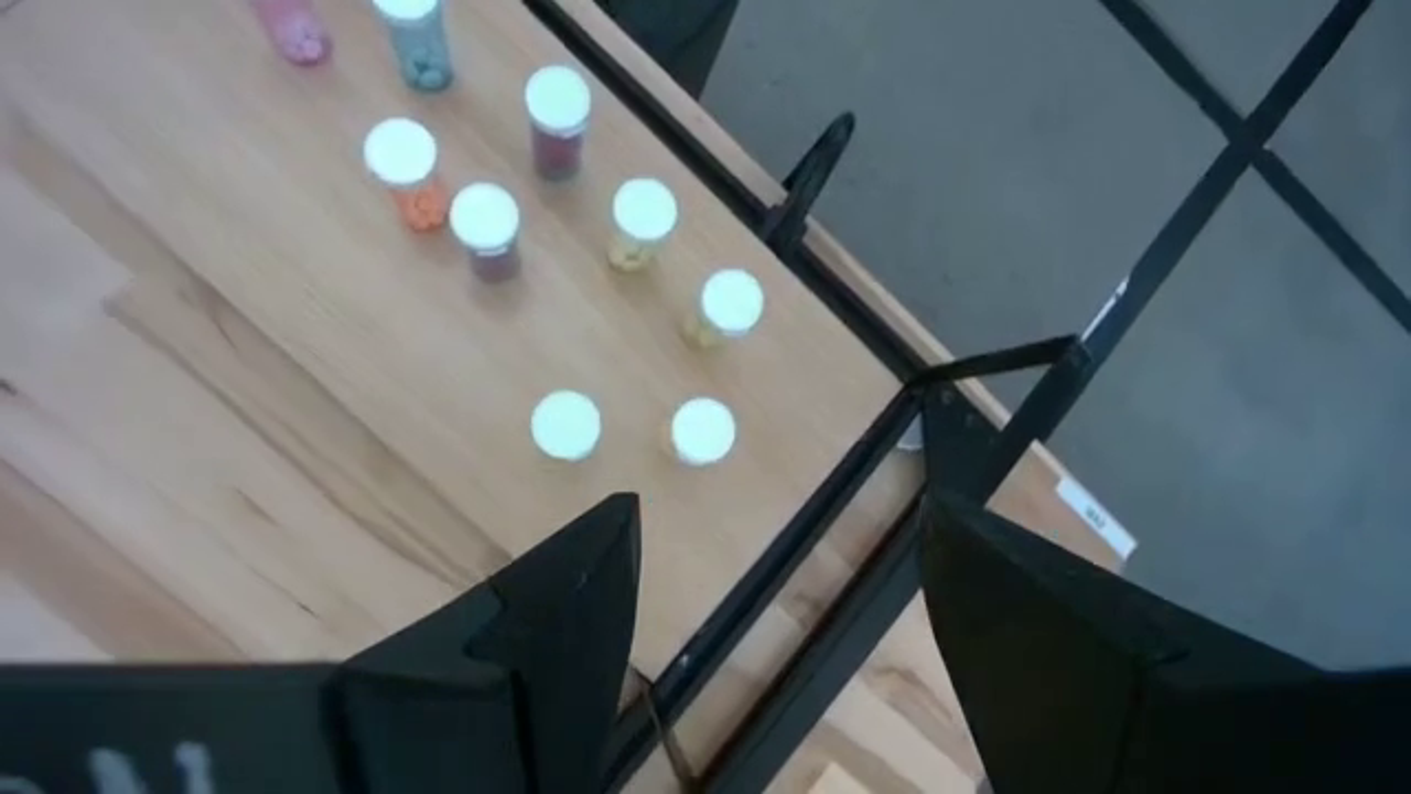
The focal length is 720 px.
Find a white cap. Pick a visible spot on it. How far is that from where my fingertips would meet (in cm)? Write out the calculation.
Where the fingertips would meet: pixel (784, 522), depth ≈ 10.9 cm
White cap: pixel (565, 426), depth ≈ 27.5 cm
Forward = object depth - fingertip depth = 27.5 - 10.9 = 16.6 cm
Right of the fingertips ≈ -6.8 cm
Down from the fingertips ≈ -0.8 cm
Distance = sqrt(forward^2 + right^2 + down^2) = sqrt(16.6^2 + (-6.8)^2 + (-0.8)^2) = 18.0 cm
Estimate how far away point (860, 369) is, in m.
0.37
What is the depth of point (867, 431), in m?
0.38
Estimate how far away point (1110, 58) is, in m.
1.55
